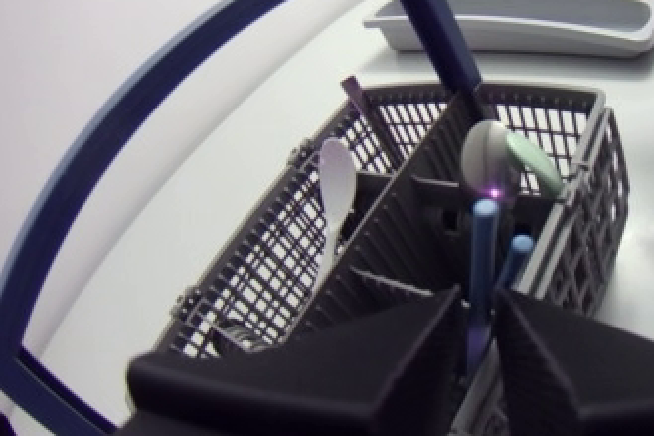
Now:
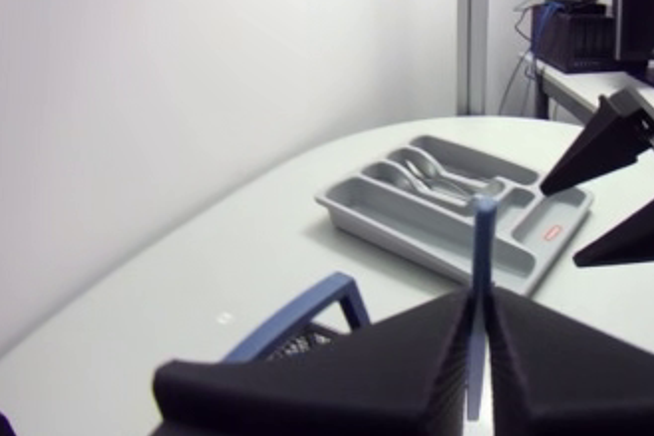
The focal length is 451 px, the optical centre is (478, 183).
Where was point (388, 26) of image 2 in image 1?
out of view
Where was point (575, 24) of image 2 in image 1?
out of view
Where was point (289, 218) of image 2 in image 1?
[342, 62]
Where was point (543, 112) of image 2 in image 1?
out of view
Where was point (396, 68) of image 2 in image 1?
out of view
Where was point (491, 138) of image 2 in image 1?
out of view
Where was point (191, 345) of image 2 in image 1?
hidden
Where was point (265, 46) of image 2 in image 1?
out of view
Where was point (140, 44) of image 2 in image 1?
out of view
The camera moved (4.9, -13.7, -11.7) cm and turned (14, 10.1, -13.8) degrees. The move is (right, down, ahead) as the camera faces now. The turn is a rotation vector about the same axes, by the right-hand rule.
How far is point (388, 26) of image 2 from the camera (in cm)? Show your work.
Match in image 1: out of view, so can't triangulate
Depth by eye ≈ 109.6 cm
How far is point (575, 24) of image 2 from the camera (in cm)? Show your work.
Match in image 1: out of view, so can't triangulate
Depth by eye ≈ 136.0 cm
